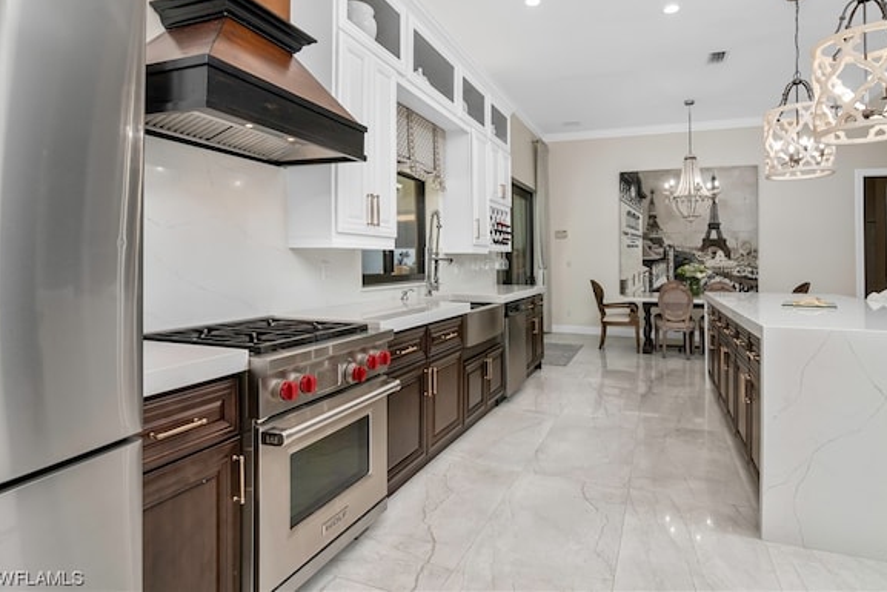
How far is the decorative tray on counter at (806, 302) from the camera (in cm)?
315.0
